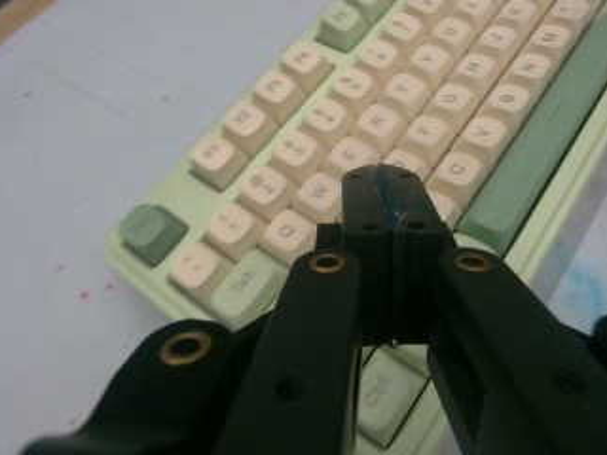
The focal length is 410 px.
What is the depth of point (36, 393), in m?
0.167
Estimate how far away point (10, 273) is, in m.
0.199
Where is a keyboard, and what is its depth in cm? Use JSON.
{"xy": [473, 91], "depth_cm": 16.3}
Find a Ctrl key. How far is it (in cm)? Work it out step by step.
Position in the image: (152, 230)
Opposite edges: (130, 214), (170, 249)
Size in the image = sqrt((170 - 130)^2 + (249 - 214)^2) = 53 px
Physical size ≈ 1.9 cm
Distance = focal length * physical size / size in the image = 410 * 1.9 / 53 = 14.7 cm
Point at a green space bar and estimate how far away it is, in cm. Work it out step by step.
Position in the image: (492, 220)
Opposite edges: (529, 117), (570, 141)
Size in the image = sqrt((570 - 529)^2 + (141 - 117)^2) = 48 px
Physical size ≈ 1.7 cm
Distance = focal length * physical size / size in the image = 410 * 1.7 / 48 = 14.5 cm
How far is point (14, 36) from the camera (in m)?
0.303
